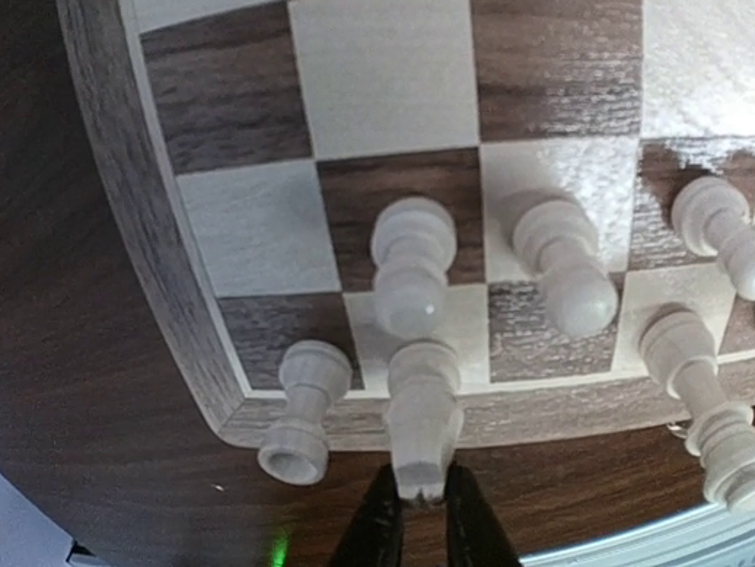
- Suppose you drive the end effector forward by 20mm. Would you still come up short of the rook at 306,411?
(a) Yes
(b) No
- b
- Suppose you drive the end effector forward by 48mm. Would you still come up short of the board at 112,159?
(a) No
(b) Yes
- a
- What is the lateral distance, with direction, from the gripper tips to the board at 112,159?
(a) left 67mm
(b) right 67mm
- a
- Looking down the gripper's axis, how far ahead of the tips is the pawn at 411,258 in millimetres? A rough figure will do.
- 6mm
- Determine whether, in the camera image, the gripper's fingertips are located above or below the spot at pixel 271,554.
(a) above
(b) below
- a
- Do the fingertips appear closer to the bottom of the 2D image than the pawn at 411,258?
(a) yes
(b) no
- a
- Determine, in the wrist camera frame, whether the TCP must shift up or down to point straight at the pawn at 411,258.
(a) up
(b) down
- a
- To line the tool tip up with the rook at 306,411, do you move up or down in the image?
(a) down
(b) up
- b
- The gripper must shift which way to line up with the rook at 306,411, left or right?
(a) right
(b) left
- b
